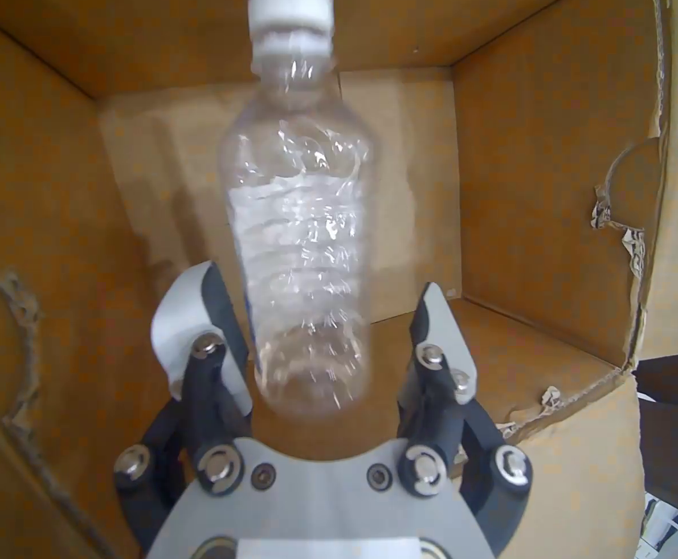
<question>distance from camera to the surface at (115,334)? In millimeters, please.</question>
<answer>Around 136 mm.</answer>
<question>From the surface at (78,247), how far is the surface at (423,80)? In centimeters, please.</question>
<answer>Around 28.0 cm.</answer>
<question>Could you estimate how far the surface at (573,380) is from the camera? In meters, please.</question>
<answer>Around 0.167 m.</answer>
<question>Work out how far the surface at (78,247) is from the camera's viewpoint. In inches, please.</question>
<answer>Around 4.8 in.</answer>
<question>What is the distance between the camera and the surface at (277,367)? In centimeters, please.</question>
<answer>Around 10.4 cm.</answer>
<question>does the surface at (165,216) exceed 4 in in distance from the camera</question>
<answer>Yes.</answer>
